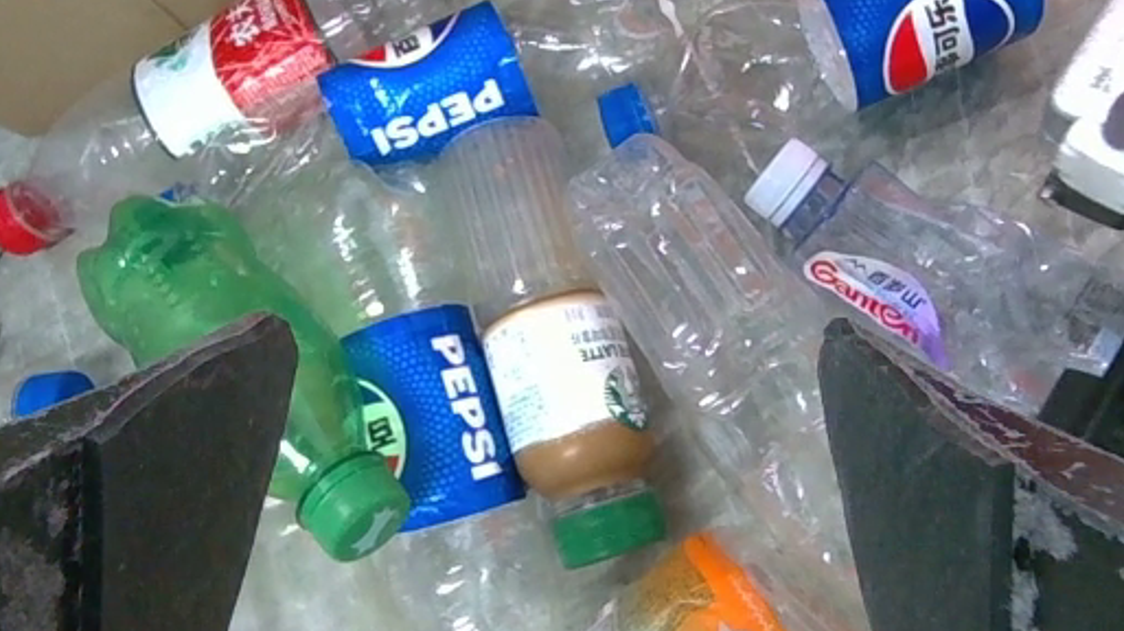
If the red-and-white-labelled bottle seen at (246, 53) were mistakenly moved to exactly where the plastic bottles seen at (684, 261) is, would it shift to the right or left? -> right
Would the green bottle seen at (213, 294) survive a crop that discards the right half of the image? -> yes
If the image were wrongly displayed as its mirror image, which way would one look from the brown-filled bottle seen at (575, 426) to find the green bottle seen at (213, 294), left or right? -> right
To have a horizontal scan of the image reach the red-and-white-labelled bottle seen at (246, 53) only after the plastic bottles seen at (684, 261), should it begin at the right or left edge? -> right
